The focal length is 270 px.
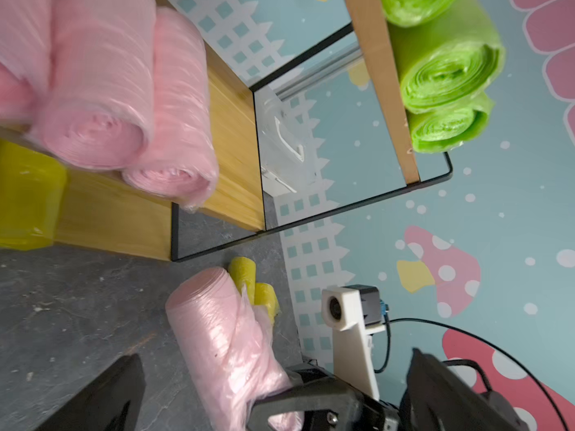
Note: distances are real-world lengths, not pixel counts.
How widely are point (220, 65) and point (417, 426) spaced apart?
1.163 feet

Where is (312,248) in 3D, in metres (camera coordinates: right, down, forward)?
(0.067, 0.084, 0.755)

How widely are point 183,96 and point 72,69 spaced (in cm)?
6.1

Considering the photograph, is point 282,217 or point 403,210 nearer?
point 403,210

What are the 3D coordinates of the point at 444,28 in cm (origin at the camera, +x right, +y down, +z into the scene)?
(8.0, -9.0, 14.6)

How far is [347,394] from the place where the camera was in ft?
0.650

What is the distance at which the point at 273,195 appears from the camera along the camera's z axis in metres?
0.723

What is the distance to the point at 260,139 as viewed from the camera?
0.510 m

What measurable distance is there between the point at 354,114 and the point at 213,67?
20.57 inches

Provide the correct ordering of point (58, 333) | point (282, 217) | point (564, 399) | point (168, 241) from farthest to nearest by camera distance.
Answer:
1. point (282, 217)
2. point (564, 399)
3. point (168, 241)
4. point (58, 333)

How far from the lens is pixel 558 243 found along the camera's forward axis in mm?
534

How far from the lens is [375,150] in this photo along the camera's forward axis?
71.2 cm

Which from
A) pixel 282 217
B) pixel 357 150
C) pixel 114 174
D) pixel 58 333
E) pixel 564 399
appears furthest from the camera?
pixel 282 217

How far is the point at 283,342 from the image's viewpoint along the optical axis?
1.984 ft

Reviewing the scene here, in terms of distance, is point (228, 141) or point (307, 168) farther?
point (307, 168)

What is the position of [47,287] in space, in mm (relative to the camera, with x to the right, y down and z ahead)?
(-238, 67, 256)

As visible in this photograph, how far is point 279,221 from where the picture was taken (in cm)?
80.6

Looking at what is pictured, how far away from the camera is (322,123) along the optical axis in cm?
78.9

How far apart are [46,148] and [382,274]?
657 mm

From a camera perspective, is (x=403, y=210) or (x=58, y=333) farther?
(x=403, y=210)

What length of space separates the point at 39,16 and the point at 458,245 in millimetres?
694

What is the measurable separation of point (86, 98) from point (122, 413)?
122 millimetres

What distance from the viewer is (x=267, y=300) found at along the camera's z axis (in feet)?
1.654
